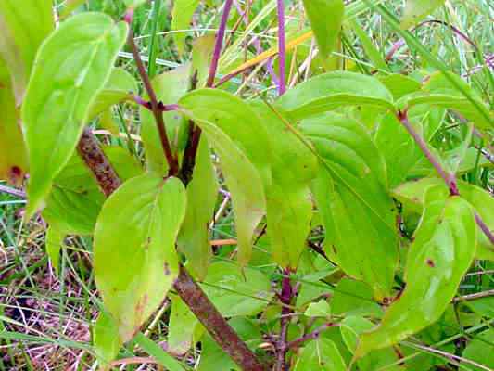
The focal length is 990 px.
The estimated distance from the purple stem at (429, 154) to the green leaf at (65, 95) is 15.2 cm.
The camera is separated from the thin branch fork at (155, 106) by 36.3 cm.
From where the picture was taken, the purple stem at (429, 154) is about 38.2 cm away.
Between the spot at pixel (240, 130) and the green leaf at (65, 95), the lens is nearest to the green leaf at (65, 95).
Seen from the camera, of the spot at pixel (196, 242) and the spot at pixel (67, 99) the further one is the spot at pixel (196, 242).
Relative to the camera, the spot at pixel (112, 40) sits at a depth of 31.0 cm.
